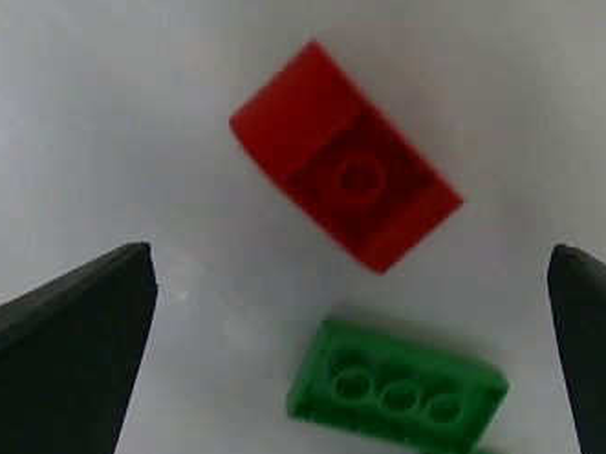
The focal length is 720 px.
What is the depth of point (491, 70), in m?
0.202
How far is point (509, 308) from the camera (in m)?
0.230
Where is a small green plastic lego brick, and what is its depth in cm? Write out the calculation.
Position in the image: (367, 383)
Edges: (384, 439), (412, 343)
Size in the image = √((412 − 384)² + (439 − 343)²) = 100 px
Actual size ≈ 3.2 cm
Distance from the camera = focal length × actual size ÷ size in the image = 720 × 3.2 ÷ 100 = 23.0 cm
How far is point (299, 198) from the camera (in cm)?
18.1
